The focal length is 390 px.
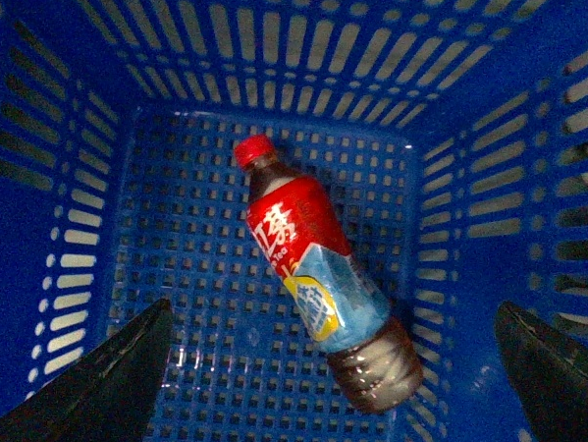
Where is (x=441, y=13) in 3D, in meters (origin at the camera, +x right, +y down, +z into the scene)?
(0.079, -0.111, 0.208)

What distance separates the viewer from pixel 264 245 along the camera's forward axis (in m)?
0.295

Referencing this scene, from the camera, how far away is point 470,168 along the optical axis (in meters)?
0.278

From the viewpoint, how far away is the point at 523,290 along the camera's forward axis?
21.8 centimetres

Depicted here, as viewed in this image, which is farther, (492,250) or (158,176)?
(158,176)

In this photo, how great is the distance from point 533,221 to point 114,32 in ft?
0.929

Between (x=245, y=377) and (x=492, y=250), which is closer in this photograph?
(x=492, y=250)

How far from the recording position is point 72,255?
285mm

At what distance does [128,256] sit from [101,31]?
173mm

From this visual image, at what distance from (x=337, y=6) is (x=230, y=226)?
193 mm

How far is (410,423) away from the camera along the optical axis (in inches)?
12.60

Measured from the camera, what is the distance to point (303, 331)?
339 millimetres

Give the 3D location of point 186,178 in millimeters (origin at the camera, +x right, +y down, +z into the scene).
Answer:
(-94, -37, 342)

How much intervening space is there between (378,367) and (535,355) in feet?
0.691

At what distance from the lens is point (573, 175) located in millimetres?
197

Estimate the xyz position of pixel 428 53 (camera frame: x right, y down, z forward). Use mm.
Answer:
(84, -105, 244)

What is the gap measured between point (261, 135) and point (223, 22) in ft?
0.295

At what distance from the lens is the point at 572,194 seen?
0.643 ft

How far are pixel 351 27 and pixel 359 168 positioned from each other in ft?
0.461

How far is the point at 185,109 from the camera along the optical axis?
346 mm
